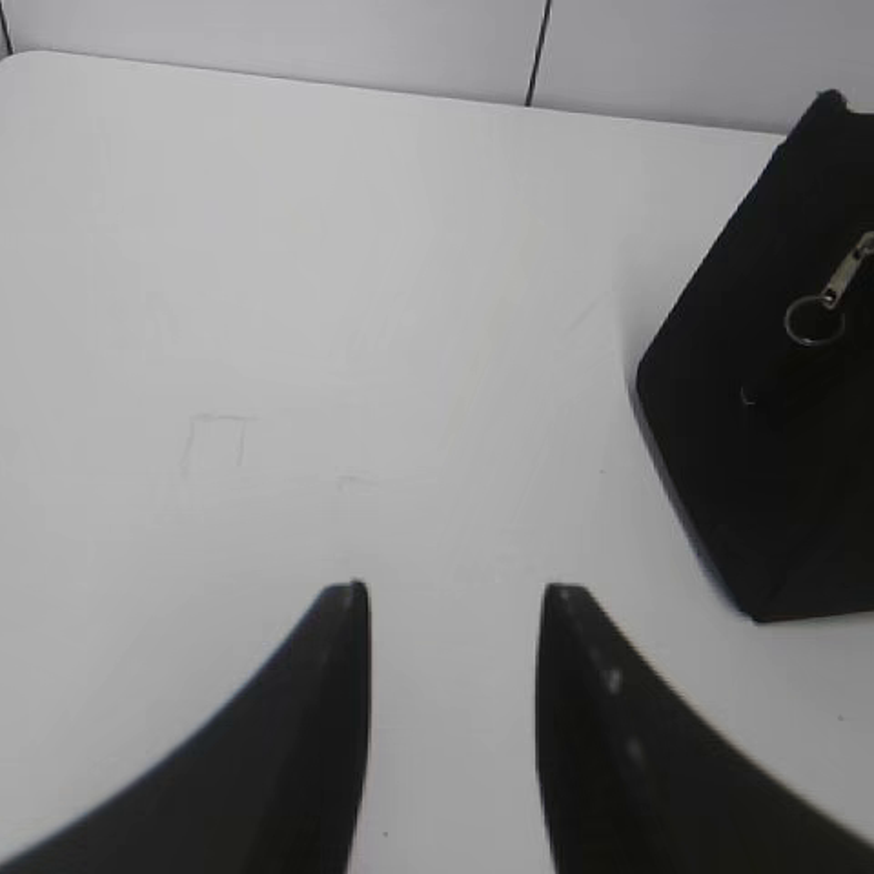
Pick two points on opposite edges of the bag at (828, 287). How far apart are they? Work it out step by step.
Physical size ≈ 22.0 cm
Opposite edges: (828, 93), (828, 614)
Size in the image = 614 − 93 = 521 px
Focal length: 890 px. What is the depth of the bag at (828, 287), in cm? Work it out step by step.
Distance from the camera = focal length × physical size / size in the image = 890 × 22.0 / 521 = 37.6 cm
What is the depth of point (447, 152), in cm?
65.0
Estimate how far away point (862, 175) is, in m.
0.324
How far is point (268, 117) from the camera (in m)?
0.635
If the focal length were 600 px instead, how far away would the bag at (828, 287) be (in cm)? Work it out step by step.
Distance from the camera = focal length × physical size / size in the image = 600 × 22.0 / 521 = 25.3 cm
